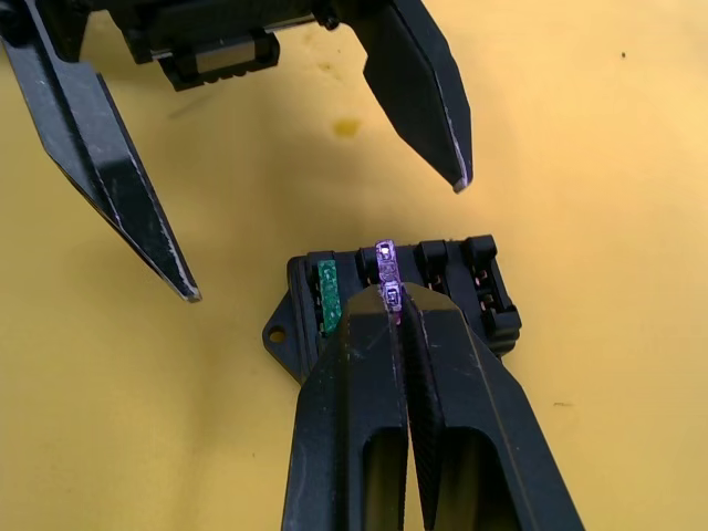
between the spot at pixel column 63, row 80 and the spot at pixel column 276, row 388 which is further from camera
The spot at pixel column 276, row 388.

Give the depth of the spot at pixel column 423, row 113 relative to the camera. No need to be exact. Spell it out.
Five inches.

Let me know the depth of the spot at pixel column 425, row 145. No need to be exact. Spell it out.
Five inches.

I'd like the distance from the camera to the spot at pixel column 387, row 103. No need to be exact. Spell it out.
Six inches.

